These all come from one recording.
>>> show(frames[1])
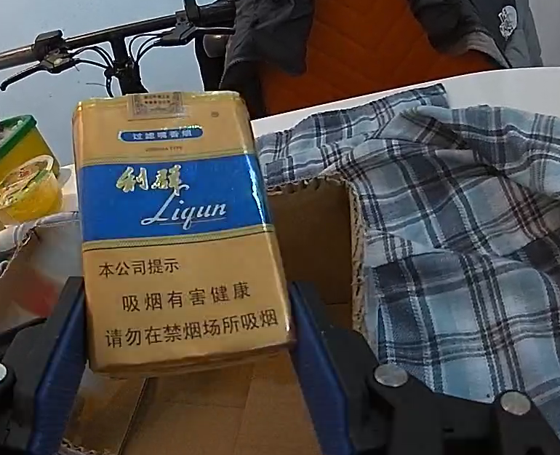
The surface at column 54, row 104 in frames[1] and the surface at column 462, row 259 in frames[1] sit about 113.3 cm from each other.
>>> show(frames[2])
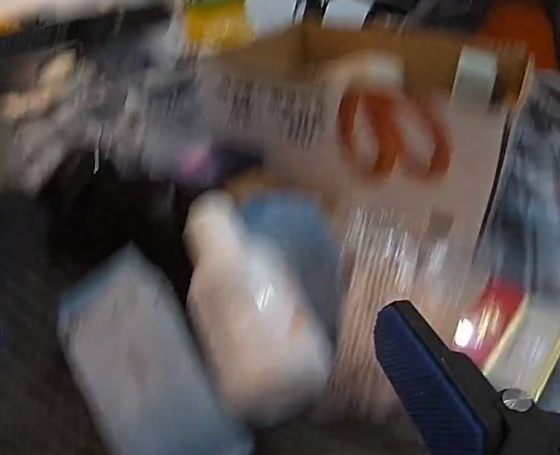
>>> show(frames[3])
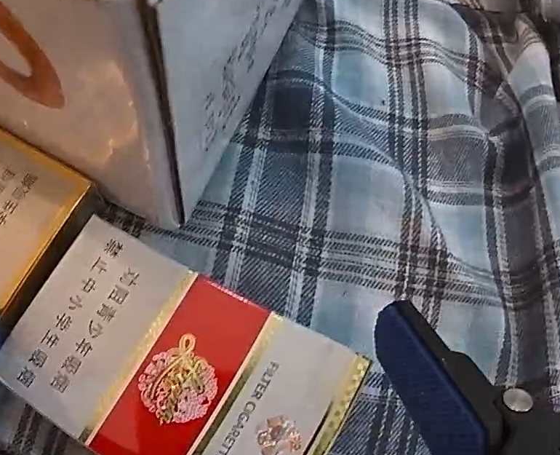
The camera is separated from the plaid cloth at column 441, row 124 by 17.1 cm.
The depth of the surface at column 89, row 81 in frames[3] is 7.9 cm.
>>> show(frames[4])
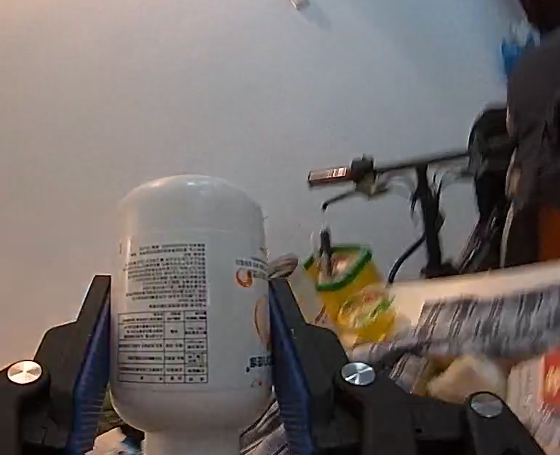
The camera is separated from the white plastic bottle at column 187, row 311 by 9.1 cm.
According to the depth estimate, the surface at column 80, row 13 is 89.0 cm from the camera.
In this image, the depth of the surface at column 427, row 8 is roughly 194.4 cm.
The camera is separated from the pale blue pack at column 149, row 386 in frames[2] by 13.9 cm.
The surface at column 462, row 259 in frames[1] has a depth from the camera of 24.4 cm.
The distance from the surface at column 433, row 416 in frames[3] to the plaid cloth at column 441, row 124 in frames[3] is 12.1 cm.
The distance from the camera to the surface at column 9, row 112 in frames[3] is 11.3 cm.
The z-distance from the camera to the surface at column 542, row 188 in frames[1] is 22.5 cm.
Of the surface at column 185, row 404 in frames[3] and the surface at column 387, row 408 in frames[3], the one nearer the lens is the surface at column 185, row 404 in frames[3].
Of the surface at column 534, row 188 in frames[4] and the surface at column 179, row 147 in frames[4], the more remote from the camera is the surface at column 179, row 147 in frames[4].
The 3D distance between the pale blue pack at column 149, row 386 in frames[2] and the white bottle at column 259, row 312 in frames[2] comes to 4.5 cm.
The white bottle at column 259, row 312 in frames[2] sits 15.1 cm from the camera.
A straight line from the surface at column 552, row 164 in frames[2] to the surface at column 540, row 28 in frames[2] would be 47.5 cm long.
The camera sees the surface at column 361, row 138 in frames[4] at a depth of 145.2 cm.
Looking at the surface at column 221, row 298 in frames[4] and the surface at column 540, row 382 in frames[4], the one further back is the surface at column 540, row 382 in frames[4].
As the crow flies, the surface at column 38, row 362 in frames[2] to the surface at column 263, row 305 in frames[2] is 10.2 cm.
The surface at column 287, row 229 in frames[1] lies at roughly 22.2 cm from the camera.
